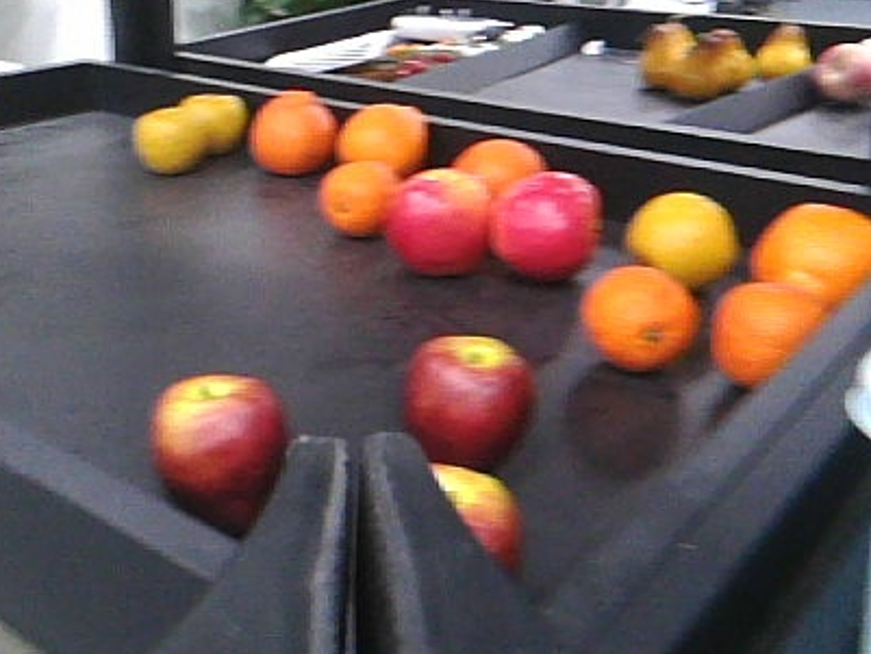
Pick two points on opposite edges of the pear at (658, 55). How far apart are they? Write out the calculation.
Physical size ≈ 9.8 cm
Edges: (644, 79), (679, 22)
Size in pixels = √((679 − 644)² + (79 − 22)²) = 67 px
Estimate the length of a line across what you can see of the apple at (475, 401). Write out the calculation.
Physical size ≈ 7.3 cm
Edges: (405, 401), (535, 401)
Size in pixels = 535 − 405 = 130 px
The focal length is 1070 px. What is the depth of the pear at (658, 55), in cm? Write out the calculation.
Distance from the camera = focal length × physical size / size in pixels = 1070 × 9.8 / 67 = 156.5 cm
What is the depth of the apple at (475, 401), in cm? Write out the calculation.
Distance from the camera = focal length × physical size / size in pixels = 1070 × 7.3 / 130 = 60.1 cm
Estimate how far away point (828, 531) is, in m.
0.535
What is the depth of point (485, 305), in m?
0.873
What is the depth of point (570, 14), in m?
1.909
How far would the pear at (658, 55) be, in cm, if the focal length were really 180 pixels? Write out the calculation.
Distance from the camera = focal length × physical size / size in pixels = 180 × 9.8 / 67 = 26.3 cm
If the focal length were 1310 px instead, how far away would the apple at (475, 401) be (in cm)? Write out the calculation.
Distance from the camera = focal length × physical size / size in pixels = 1310 × 7.3 / 130 = 73.6 cm
